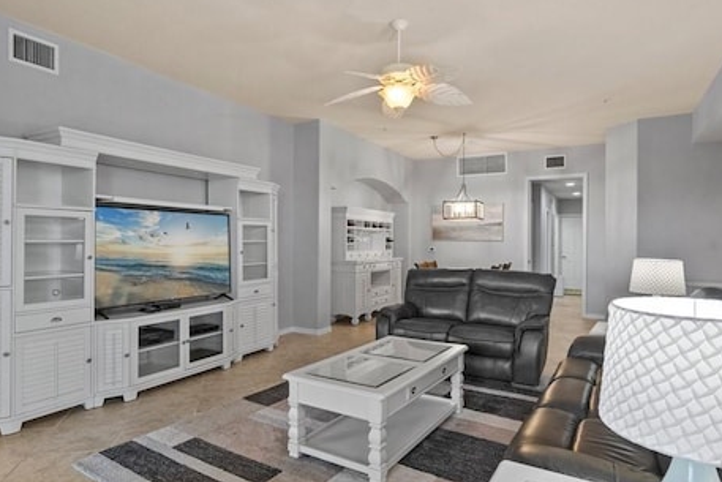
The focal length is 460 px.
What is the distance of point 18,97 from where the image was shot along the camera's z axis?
347cm

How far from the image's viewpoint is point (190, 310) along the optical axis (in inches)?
165

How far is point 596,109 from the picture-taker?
5545mm

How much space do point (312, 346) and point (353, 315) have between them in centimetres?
143

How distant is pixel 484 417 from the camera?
329 centimetres

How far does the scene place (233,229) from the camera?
4.85 metres

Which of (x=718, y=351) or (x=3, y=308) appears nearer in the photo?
(x=718, y=351)

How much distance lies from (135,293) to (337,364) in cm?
205

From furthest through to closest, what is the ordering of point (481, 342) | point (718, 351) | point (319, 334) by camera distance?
point (319, 334), point (481, 342), point (718, 351)

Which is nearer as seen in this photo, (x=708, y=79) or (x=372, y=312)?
(x=708, y=79)

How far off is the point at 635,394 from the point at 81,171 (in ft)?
12.8

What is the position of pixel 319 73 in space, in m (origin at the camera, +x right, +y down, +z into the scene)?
(-0.38, -1.57, 4.35)

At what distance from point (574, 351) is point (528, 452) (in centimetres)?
193

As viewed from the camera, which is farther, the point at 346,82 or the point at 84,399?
the point at 346,82

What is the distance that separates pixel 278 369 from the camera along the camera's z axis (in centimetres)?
453

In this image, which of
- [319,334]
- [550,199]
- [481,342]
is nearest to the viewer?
[481,342]

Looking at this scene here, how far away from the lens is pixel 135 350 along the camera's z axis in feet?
12.1

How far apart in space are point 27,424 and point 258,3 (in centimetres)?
323

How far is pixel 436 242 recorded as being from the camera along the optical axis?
8849 millimetres

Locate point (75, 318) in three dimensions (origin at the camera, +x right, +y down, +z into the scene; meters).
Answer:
(-2.08, 0.56, 3.38)

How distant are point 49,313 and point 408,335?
2.88 metres

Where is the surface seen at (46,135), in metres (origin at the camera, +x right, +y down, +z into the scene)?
(-2.29, -0.77, 3.39)

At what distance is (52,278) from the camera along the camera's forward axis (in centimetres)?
337
